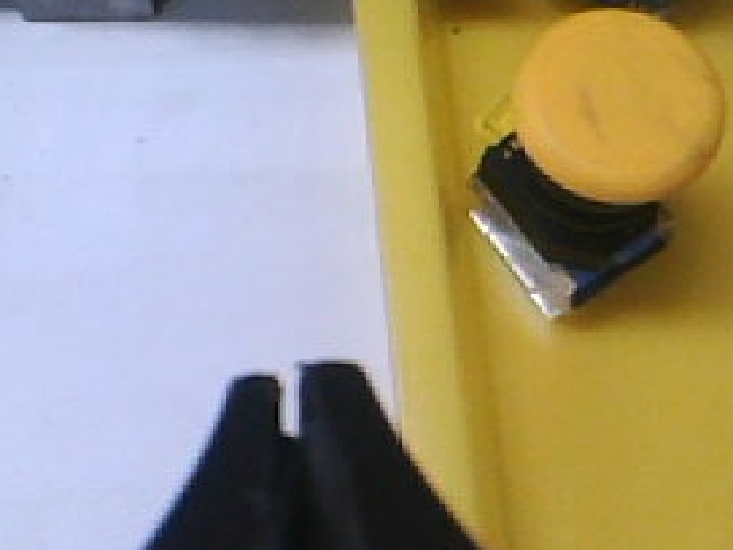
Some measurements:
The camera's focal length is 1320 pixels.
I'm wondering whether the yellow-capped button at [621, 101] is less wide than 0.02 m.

no

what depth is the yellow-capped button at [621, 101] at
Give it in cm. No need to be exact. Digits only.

24

